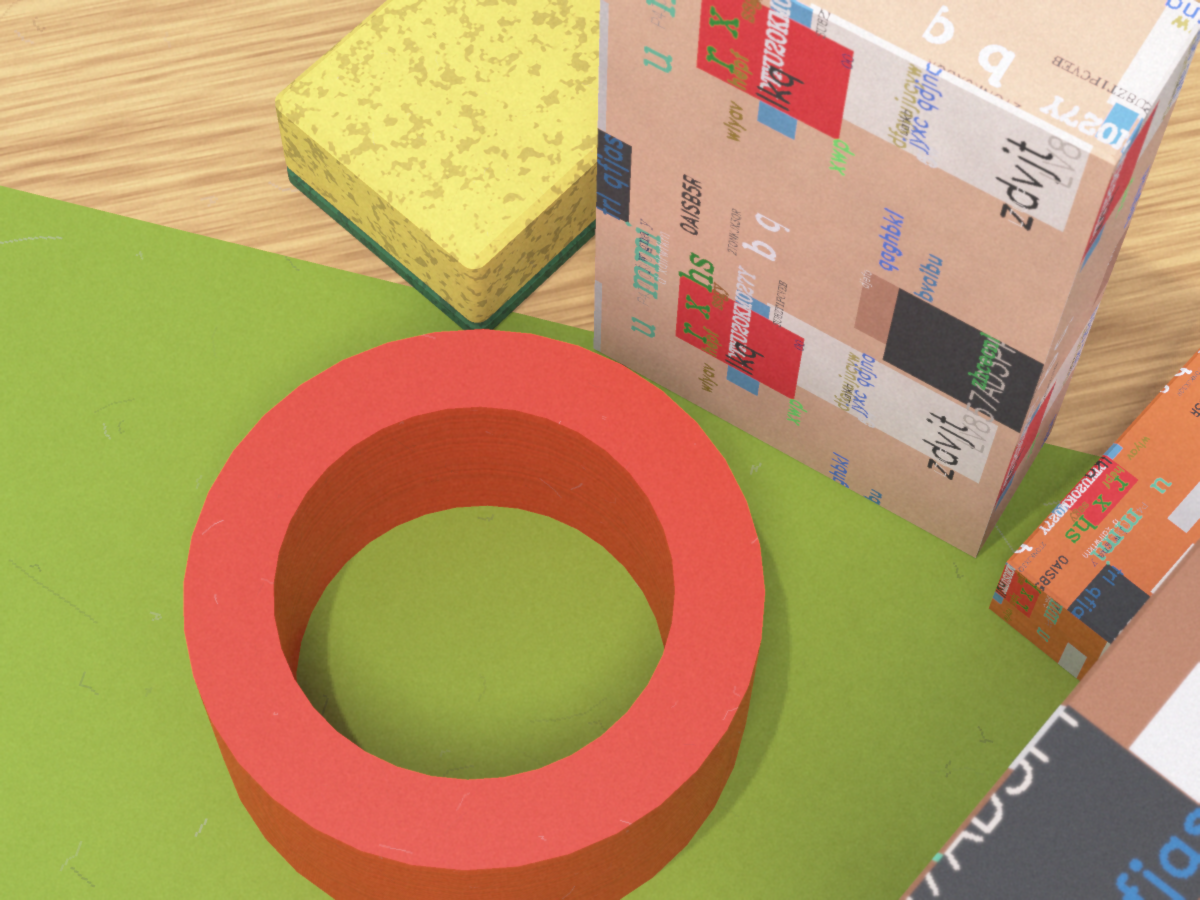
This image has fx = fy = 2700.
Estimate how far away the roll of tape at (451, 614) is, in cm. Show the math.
True size ≈ 10.9 cm
Endpoints: (184, 614), (762, 614)
Apparent size = 762 − 184 = 578 px
Distance = focal length × true size ÷ apparent size = 2700 × 10.9 ÷ 578 = 50.9 cm
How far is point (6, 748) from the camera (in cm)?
54.7
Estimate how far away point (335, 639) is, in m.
0.558
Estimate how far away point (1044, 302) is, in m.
0.467
